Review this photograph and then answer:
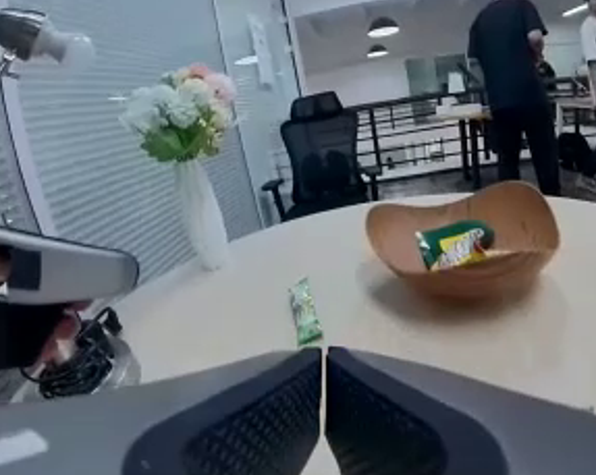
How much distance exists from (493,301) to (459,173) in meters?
3.354

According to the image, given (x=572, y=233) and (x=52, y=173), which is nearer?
(x=572, y=233)

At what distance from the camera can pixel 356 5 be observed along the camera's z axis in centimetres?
280.5

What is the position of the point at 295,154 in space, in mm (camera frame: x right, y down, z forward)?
(-20, -537, 1984)

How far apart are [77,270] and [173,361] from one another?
26.4 centimetres

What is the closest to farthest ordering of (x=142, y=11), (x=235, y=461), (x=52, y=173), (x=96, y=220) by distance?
(x=235, y=461)
(x=52, y=173)
(x=96, y=220)
(x=142, y=11)

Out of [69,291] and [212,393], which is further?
[69,291]

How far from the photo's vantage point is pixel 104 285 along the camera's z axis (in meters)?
0.168

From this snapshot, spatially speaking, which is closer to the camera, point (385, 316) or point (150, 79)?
point (385, 316)

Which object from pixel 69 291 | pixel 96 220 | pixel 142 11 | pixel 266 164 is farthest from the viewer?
pixel 266 164

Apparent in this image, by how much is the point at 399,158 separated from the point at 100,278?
12.320 ft

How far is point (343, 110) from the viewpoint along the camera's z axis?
73.61 inches

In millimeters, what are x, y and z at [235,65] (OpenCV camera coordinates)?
(-354, -914, 1528)

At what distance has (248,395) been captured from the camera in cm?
7.9

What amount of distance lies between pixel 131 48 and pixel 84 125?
330mm

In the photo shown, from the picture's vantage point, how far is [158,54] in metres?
0.918

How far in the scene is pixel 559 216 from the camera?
1.426 feet

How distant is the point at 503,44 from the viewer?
4.587 ft

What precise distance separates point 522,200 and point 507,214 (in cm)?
3.0

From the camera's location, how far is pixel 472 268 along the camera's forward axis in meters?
0.254

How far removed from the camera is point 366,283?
435mm

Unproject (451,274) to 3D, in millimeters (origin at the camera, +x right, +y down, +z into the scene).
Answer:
(140, 37, 267)

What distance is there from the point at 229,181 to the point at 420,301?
116.5 centimetres
